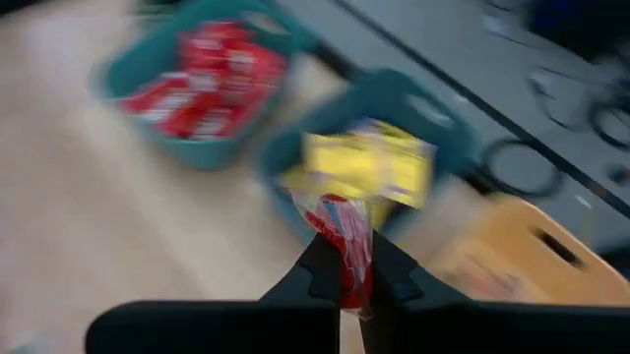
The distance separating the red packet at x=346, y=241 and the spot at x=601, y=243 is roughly 66 inches.
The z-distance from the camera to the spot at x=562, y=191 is 54 inches.
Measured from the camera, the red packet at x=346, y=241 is 3 inches away.
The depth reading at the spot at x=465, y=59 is 68 inches.
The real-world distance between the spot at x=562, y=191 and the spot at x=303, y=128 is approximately 60 inches.
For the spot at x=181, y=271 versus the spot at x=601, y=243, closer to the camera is the spot at x=181, y=271.
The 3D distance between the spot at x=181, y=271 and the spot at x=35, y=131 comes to 10 inches.
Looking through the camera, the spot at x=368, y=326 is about 3 inches away.
